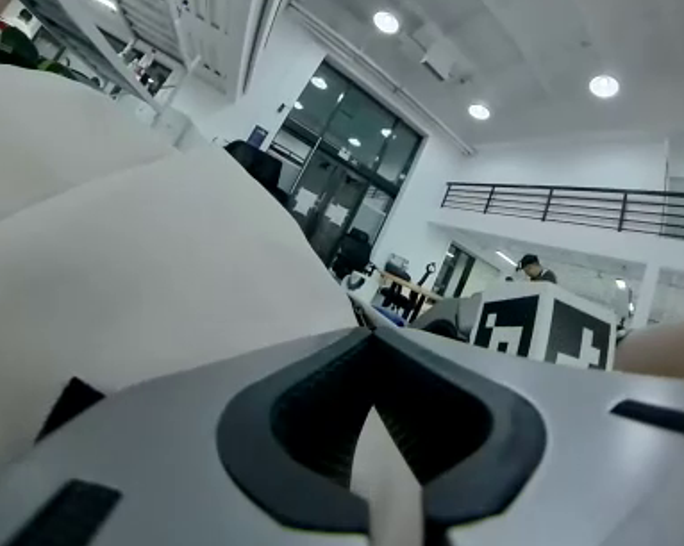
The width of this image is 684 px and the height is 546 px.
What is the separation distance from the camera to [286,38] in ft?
13.950

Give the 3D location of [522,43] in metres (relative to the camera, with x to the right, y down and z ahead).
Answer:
(3.447, -4.160, 3.174)

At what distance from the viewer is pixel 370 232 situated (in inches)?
262.84

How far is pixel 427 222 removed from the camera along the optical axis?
22.319 ft

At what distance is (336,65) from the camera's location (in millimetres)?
4909

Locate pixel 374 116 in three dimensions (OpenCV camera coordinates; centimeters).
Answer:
(75.5, -380.4, 579.0)

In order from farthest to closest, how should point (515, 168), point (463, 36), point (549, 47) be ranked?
1. point (515, 168)
2. point (463, 36)
3. point (549, 47)

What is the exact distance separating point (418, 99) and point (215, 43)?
4796 mm

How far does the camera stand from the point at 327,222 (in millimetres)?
6220

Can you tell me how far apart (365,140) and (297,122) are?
1.721m

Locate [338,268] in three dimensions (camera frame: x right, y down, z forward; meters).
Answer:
(-0.055, -0.063, 4.097)

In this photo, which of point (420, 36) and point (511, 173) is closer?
point (420, 36)

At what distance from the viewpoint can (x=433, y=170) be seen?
6443mm

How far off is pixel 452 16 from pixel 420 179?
3909 mm

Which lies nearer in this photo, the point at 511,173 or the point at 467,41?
the point at 467,41

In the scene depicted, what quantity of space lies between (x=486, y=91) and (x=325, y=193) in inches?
182.37

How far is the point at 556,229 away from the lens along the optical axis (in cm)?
415.0

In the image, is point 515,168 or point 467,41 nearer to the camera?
point 467,41

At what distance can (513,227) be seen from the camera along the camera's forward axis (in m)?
4.919

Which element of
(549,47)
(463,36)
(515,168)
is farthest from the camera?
(515,168)

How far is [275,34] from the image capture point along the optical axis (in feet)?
13.640

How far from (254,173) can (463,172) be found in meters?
6.741

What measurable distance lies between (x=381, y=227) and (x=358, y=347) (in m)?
6.783
